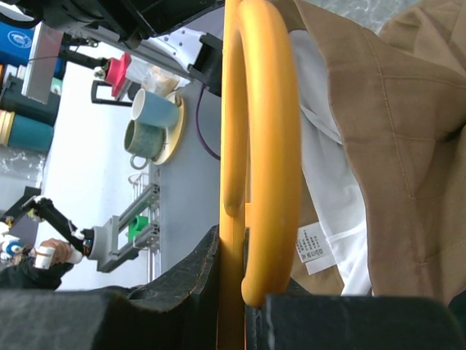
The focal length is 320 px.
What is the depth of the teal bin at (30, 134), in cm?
216.5
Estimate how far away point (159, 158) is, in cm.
90.1
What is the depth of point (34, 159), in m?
2.214
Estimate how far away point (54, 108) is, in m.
2.272
